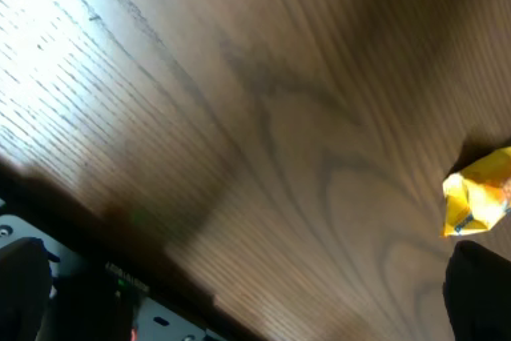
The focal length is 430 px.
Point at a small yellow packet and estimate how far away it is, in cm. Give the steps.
Pixel: (482, 188)
Opposite edges: (471, 165), (500, 217)
Size in the image = sqrt((500 - 471)**2 + (217 - 165)**2) = 60 px
Actual size ~ 4.3 cm
Depth = focal length * actual size / size in the image = 430 * 4.3 / 60 = 30.8 cm
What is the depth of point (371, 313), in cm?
43.9
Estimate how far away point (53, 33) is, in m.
0.235
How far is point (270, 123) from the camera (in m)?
0.292
